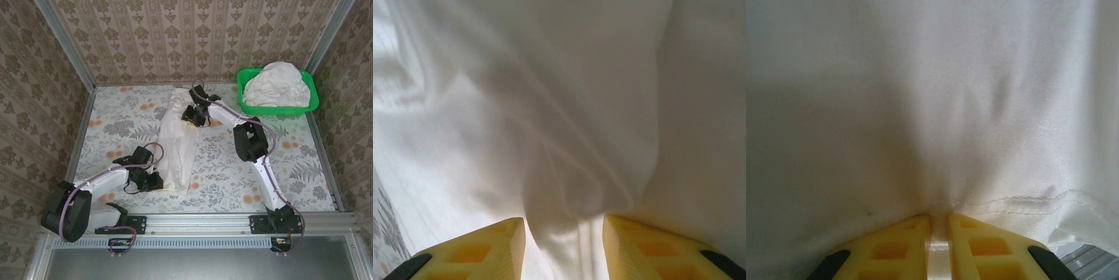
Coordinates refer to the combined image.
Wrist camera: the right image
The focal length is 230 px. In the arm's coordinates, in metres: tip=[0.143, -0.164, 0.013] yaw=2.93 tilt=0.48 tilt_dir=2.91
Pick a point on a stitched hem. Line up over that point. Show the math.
Stitched hem: at (1037, 201)
Going straight down, the gripper lands at: (938, 222)
Error right in the picture ≈ 0.061 m
Error up in the picture ≈ -0.013 m (measured parallel to the ground, though from here the point appears above the landing spot)
Picture right, in the arm's axes = (cos(yaw), sin(yaw)) = (cos(2.93), sin(2.93)) = (-0.978, 0.210)
Picture up, in the arm's axes = (-sin(yaw), cos(yaw)) = (-0.210, -0.978)
Move = error right × picture right + error up × picture up = 0.061 × (-0.978, 0.210) + (-0.013) × (-0.210, -0.978) = (-0.057, 0.026) m
New position = tip + move = (0.143, -0.164) + (-0.057, 0.026) = (0.086, -0.138) m
Length of the move = √((-0.057)² + 0.026²) = 0.063 m
Lined up before the move (within 0.02 m)? 0.063 ≥ 0.02, so no
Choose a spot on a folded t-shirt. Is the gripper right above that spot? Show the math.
Folded t-shirt: at (932, 105)
Going straight down, the gripper lands at: (938, 222)
Error right in the picture ≈ 0.003 m
Error up in the picture ≈ 0.048 m
Picture right, in the arm's axes = (cos(yaw), sin(yaw)) = (cos(2.93), sin(2.93)) = (-0.978, 0.210)
Picture up, in the arm's axes = (-sin(yaw), cos(yaw)) = (-0.210, -0.978)
Move = error right × picture right + error up × picture up = 0.003 × (-0.978, 0.210) + 0.048 × (-0.210, -0.978) = (-0.013, -0.046) m
New position = tip + move = (0.143, -0.164) + (-0.013, -0.046) = (0.130, -0.210) m
Length of the move = √((-0.013)² + (-0.046)²) = 0.048 m
Lined up (within 0.02 m)? 0.048 ≥ 0.02, so no
